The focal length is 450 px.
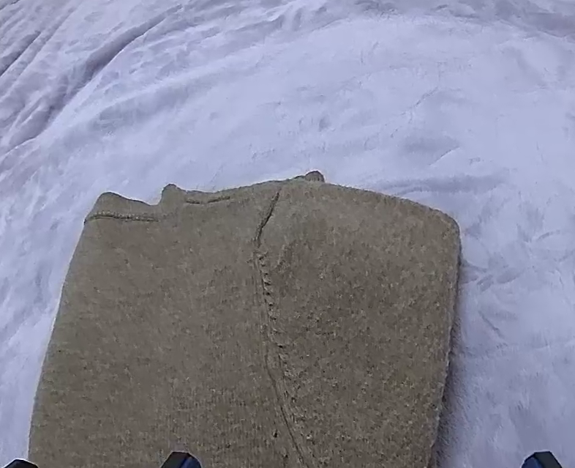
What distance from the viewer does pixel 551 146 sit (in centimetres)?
25.5

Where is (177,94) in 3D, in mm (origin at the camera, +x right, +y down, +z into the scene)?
(-116, -148, 446)

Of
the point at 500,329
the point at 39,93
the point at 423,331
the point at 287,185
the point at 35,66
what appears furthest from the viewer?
the point at 35,66

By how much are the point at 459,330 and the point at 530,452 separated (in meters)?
0.07

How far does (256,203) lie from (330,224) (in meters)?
0.05

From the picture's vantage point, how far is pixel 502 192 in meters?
0.24

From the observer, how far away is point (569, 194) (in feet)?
0.74

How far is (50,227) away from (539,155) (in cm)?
41.4

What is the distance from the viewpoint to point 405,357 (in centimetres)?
15.6

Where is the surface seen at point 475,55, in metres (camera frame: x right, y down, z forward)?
(0.144, -0.154, 0.326)

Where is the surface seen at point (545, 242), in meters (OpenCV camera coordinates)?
(0.136, -0.001, 0.212)

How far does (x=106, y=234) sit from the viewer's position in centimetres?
27.4

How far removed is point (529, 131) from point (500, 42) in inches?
4.35

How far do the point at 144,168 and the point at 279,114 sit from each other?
12.8cm

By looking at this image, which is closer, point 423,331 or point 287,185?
point 423,331

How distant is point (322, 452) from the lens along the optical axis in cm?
14.4

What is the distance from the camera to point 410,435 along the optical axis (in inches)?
5.52

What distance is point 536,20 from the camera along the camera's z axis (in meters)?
0.33

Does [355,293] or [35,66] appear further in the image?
[35,66]

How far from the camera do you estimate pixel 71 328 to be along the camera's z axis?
0.726ft

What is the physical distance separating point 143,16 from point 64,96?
16.5 centimetres

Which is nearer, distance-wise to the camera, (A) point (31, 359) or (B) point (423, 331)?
(B) point (423, 331)

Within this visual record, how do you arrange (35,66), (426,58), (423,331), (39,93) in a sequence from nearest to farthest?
1. (423,331)
2. (426,58)
3. (39,93)
4. (35,66)
